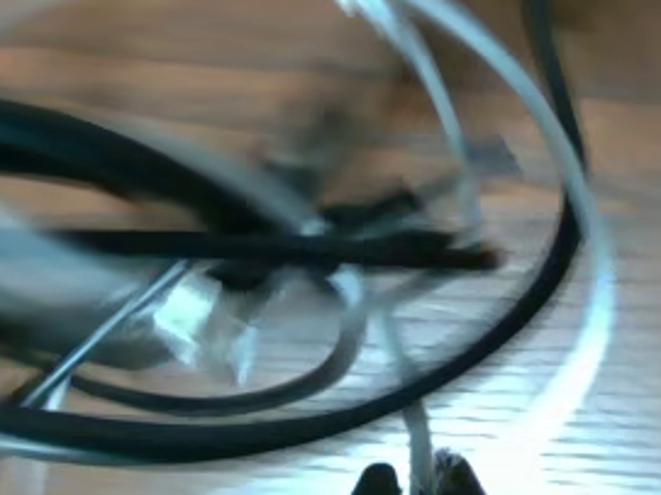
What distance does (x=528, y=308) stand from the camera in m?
0.178

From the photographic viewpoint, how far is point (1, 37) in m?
0.207

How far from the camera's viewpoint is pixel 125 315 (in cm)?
20.7

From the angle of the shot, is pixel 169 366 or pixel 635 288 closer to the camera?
pixel 635 288

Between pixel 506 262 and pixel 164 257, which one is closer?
pixel 506 262

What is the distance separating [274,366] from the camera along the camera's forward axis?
0.200 metres

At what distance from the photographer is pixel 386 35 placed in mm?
176

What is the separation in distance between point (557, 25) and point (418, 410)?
9.5cm

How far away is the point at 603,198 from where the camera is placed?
168mm

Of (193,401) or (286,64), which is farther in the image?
(193,401)

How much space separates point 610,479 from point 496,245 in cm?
6.1

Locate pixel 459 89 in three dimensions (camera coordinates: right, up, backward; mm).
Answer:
(29, 35, -173)

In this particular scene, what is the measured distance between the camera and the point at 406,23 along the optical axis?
0.570 ft

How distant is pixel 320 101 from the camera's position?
0.602ft

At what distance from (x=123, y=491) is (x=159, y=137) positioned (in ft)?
0.327

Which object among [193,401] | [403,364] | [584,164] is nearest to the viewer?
[584,164]

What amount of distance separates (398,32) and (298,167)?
39 millimetres

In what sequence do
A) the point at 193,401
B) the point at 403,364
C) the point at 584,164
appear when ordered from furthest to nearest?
the point at 193,401 → the point at 403,364 → the point at 584,164

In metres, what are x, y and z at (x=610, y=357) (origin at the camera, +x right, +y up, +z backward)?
(0.064, -0.025, -0.174)

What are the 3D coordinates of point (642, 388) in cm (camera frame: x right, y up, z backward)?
(7.1, -3.2, -17.3)

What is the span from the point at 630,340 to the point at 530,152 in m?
0.048

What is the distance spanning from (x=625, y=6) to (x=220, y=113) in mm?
94

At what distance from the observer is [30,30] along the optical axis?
20.4 centimetres
